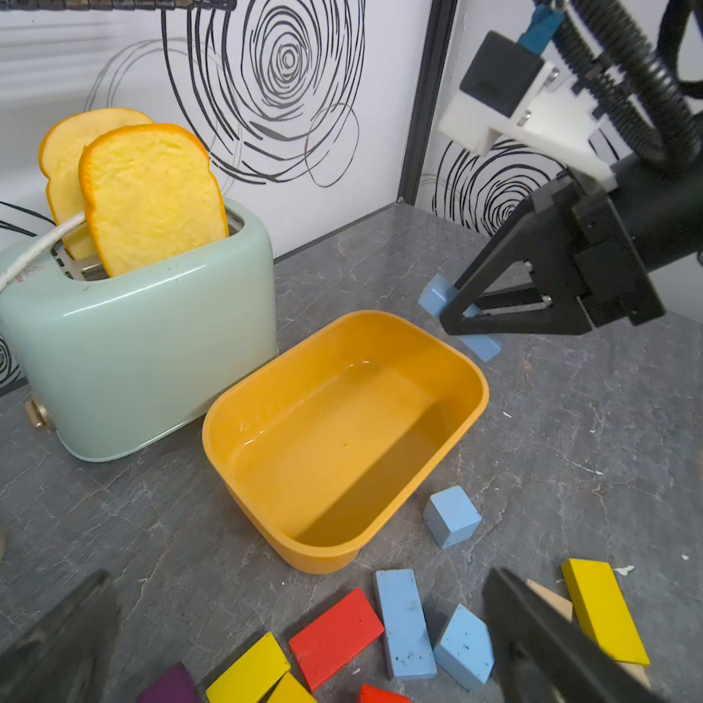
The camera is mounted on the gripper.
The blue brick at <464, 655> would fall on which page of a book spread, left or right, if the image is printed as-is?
right

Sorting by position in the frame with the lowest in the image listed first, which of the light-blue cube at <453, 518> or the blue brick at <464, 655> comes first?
the blue brick

